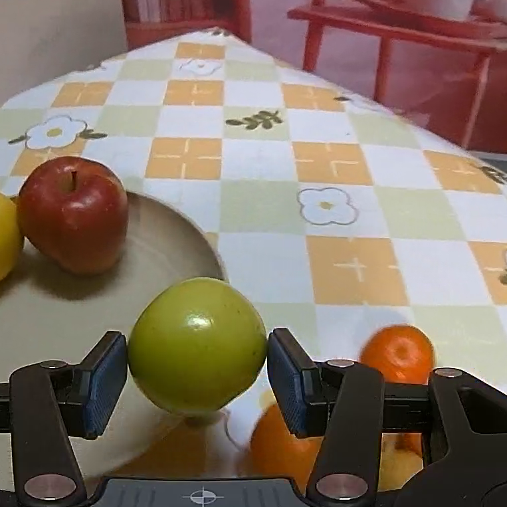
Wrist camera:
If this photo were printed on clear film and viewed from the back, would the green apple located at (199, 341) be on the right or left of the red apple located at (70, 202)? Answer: Left.
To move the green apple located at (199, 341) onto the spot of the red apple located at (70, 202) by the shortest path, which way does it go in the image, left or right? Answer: Left.
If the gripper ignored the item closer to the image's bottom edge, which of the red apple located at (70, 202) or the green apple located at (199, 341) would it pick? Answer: The red apple.
